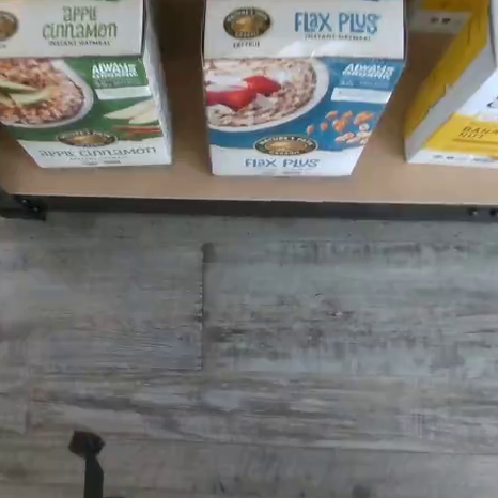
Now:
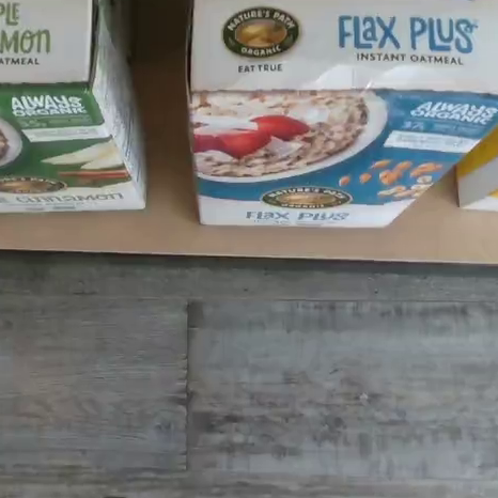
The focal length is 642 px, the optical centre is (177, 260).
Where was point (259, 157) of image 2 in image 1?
[250, 110]
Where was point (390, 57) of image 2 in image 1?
[326, 36]
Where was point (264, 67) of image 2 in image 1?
[249, 44]
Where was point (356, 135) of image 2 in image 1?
[312, 91]
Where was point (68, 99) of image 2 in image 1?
[128, 66]
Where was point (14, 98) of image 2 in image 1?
[94, 66]
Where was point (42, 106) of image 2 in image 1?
[110, 70]
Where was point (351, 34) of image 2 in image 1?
[302, 23]
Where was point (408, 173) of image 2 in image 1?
[352, 121]
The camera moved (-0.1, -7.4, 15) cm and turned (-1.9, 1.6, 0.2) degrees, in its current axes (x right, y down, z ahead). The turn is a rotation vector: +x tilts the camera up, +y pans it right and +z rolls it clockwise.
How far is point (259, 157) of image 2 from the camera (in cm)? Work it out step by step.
Match in image 1: (250, 110)
Lens distortion: small
Without the rotation = (250, 110) rotated by (1.9, -1.6, -0.2) degrees = (232, 88)
Shift in y = 88 − 157 = -69 px
Pixels from centre = 88 − 260 = -172 px
Depth = (focal length × move down − pixels from centre × move ahead) ÷ shift = (642 × (-7.4) − (-172) × 15) ÷ (-69) = (-4750.8 − (-2580)) ÷ (-69) = -2170.8 ÷ (-69) = 31.5 cm
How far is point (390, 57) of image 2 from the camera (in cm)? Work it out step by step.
Match in image 1: (326, 36)
Lens distortion: small
Without the rotation = (326, 36) rotated by (1.9, -1.6, -0.2) degrees = (308, 13)
Shift in x = 308 − 390 = -82 px
Pixels from centre = 308 − 177 = 131 px
Depth = (focal length × move right − pixels from centre × move ahead) ÷ shift = (642 × (-0.1) − 131 × 15) ÷ (-82) = (-64.2 − 1965) ÷ (-82) = -2029.2 ÷ (-82) = 24.7 cm
